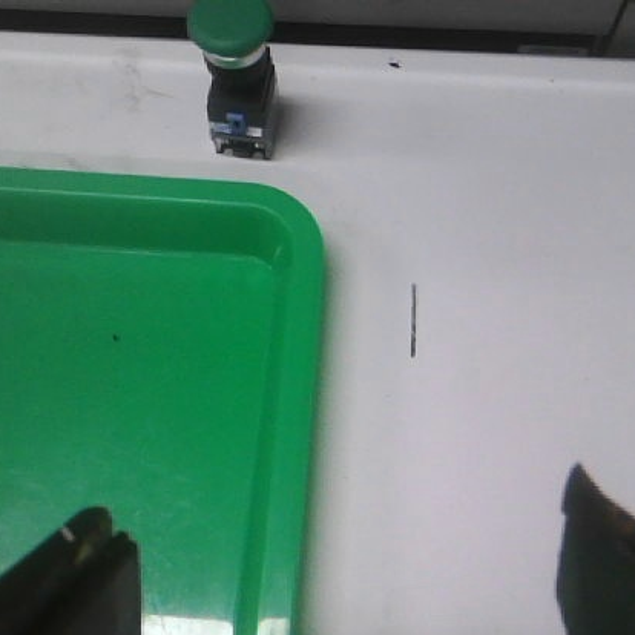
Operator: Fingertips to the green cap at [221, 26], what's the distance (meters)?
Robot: The gap from the gripper tips to the green cap at [221, 26] is around 0.275 meters.
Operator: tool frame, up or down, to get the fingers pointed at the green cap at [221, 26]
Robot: In the gripper's frame, pointing straight at the green cap at [221, 26] requires the gripper to move up.
